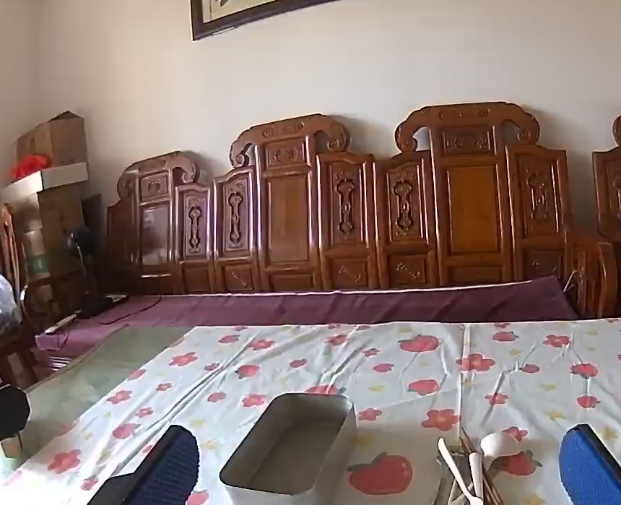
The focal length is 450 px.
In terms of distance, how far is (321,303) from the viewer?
149.8 centimetres

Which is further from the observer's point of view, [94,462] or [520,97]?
[520,97]

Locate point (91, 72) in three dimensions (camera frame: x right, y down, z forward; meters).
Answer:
(-1.224, -1.003, 2.095)

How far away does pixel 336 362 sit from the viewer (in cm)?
81.6

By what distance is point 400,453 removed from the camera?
0.521m

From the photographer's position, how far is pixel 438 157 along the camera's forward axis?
151.1 cm

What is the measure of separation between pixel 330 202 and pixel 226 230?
0.473m

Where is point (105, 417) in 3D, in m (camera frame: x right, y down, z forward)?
(-0.391, 0.288, 0.725)

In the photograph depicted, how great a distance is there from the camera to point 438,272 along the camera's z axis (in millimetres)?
1506

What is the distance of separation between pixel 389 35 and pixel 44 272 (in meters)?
1.838

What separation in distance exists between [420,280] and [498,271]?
0.910 ft

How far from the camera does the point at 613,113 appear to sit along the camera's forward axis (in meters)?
1.271

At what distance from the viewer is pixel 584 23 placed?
123.8cm

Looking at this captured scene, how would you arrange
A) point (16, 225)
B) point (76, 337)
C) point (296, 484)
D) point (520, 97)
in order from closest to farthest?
1. point (296, 484)
2. point (520, 97)
3. point (76, 337)
4. point (16, 225)

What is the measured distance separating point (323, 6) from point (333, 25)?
100mm

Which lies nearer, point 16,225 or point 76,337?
point 76,337

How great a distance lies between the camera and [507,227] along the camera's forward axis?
4.632 feet

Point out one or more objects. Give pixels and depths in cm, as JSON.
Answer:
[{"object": "grey metal tin", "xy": [290, 469], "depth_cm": 52.5}]
